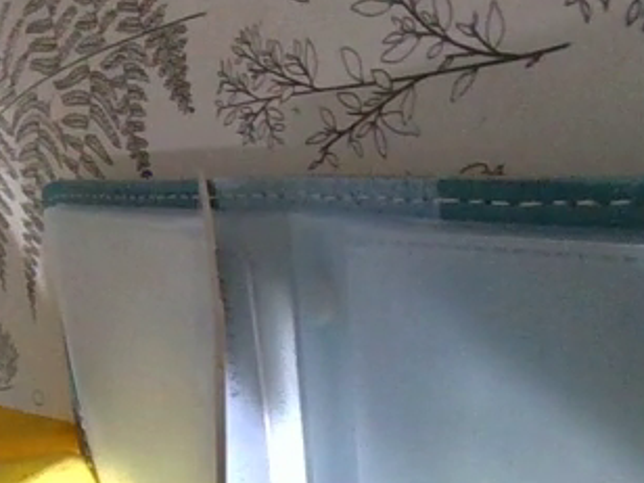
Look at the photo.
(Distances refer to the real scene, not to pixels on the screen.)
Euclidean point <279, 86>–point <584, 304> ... 0.054 m
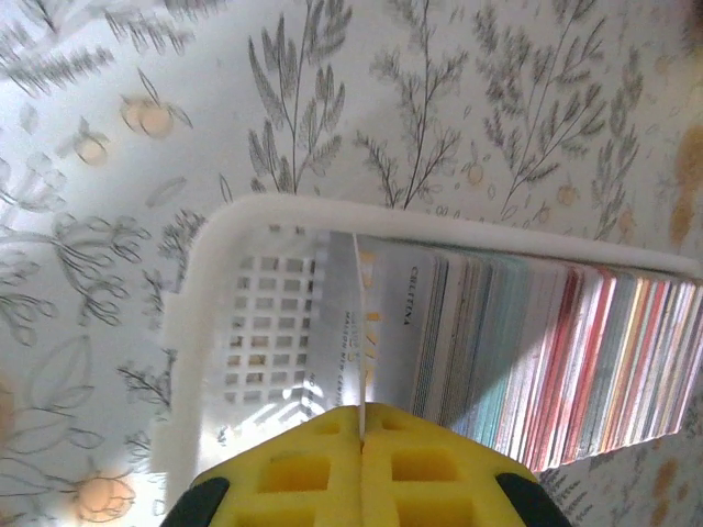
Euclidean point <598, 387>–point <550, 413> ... 0.030 m
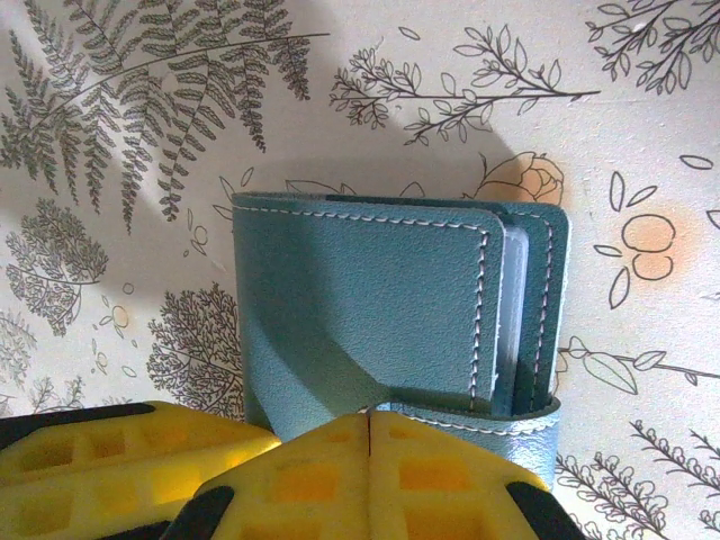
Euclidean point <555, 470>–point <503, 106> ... 0.084 m
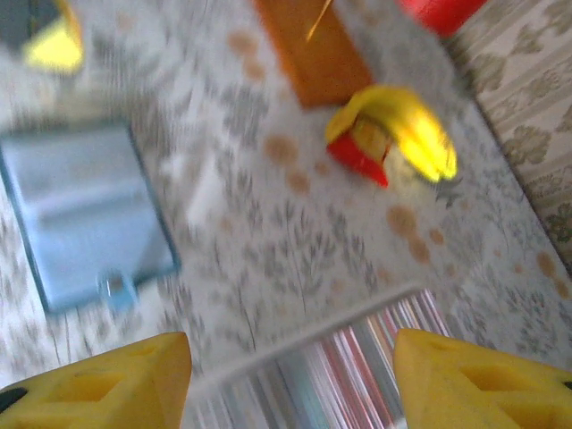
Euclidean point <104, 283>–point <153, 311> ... 0.051 m
